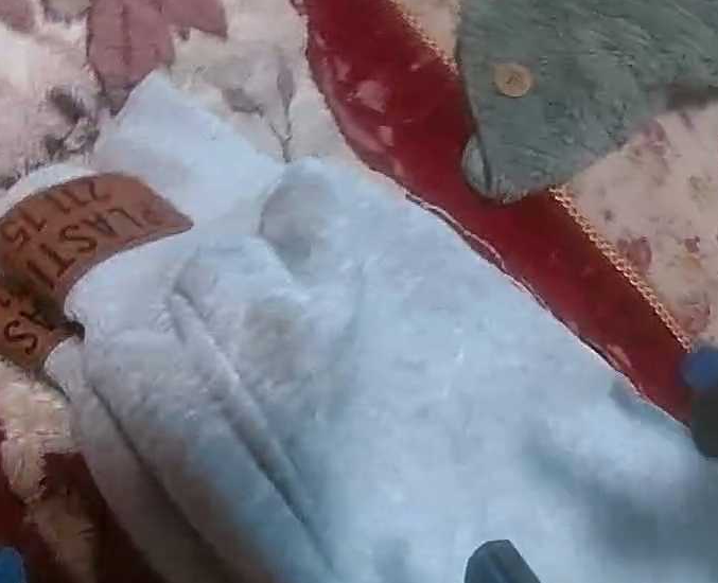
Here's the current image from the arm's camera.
* **est. distance the surface at <257, 134> to the surface at <379, 324>:** 18 centimetres
* **which nearer the surface at <257, 134> vs the surface at <73, 225>:** The surface at <73, 225>
* **the surface at <83, 113> distance from lens:** 23 centimetres
* **Euclidean distance the surface at <627, 76> to the surface at <83, 113>:** 39 centimetres
* **the surface at <185, 350>/the surface at <379, 324> farther from lens:** The surface at <379, 324>
* **distance the surface at <185, 350> to the surface at <73, 225>:** 5 centimetres
* **front-most of the surface at <397, 442>, the surface at <627, 76>:** The surface at <397, 442>
